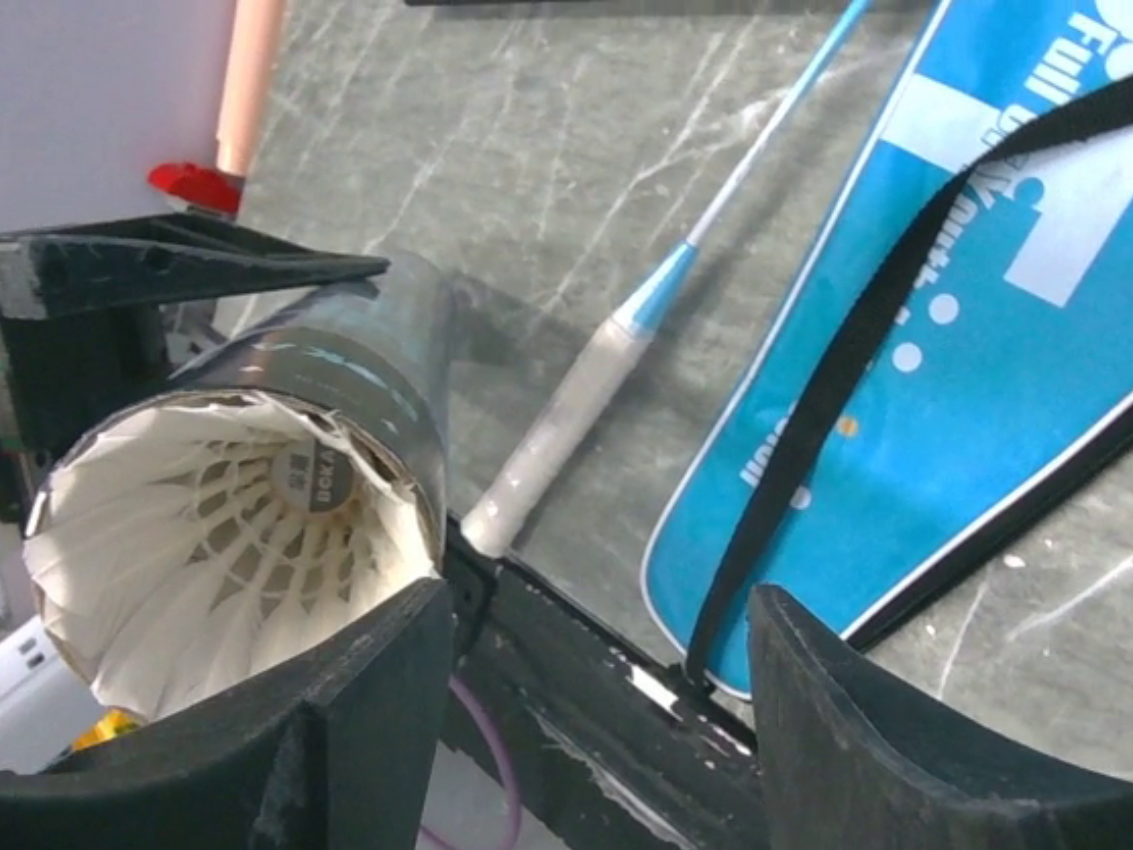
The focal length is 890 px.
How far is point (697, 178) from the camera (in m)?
0.43
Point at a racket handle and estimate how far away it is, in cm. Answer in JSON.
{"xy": [604, 365], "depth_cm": 44.0}
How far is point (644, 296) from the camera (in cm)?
42.3
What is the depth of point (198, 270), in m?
0.28
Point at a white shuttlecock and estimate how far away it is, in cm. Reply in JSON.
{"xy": [227, 535], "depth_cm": 16.3}
